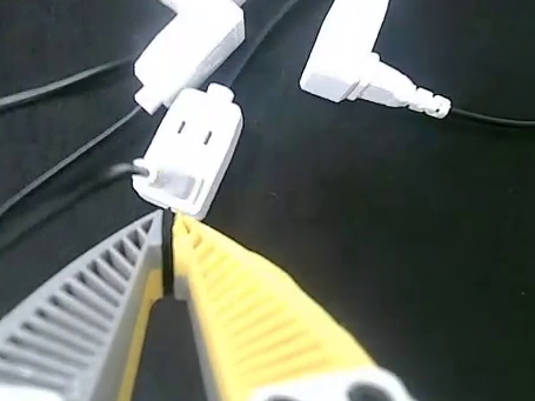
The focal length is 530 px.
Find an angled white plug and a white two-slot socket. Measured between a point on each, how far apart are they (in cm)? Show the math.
Angled white plug: at (349, 46), depth ≈ 21.0 cm
White two-slot socket: at (188, 145), depth ≈ 20.9 cm
Difference across the image ≈ 7.4 cm
Depth difference = 21.0 - 20.9 = 0.1 cm
Total distance = √(difference across the image² + depth difference²) = √(7.4² + 0.1²) = 7.4 cm
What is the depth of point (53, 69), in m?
0.247
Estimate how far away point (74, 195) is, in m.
0.227
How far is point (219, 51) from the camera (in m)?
0.223
